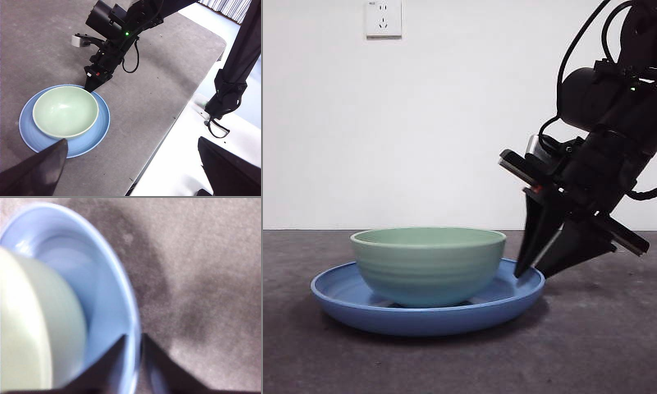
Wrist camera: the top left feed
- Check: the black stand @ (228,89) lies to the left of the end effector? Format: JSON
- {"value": false}
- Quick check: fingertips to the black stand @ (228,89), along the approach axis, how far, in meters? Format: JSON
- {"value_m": 0.355}
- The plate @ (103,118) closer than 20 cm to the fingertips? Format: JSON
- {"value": false}
